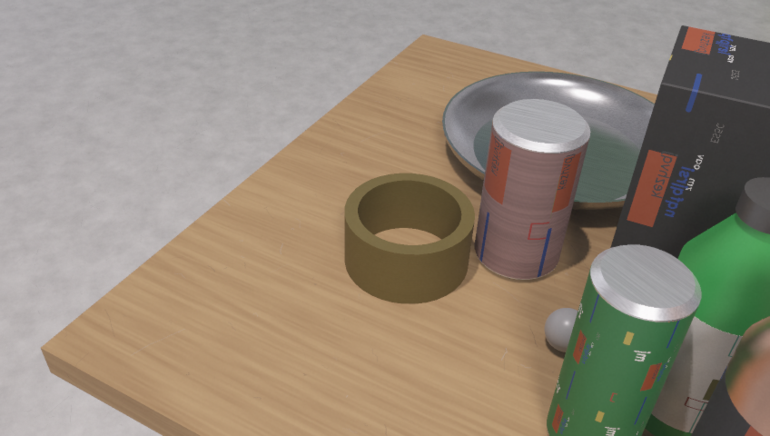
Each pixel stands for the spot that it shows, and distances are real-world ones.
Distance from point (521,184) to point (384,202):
12 cm
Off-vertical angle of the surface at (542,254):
0 deg
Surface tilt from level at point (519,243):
90 deg
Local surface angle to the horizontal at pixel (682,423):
90 deg
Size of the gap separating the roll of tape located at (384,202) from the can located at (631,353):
11 cm
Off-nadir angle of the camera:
51 deg
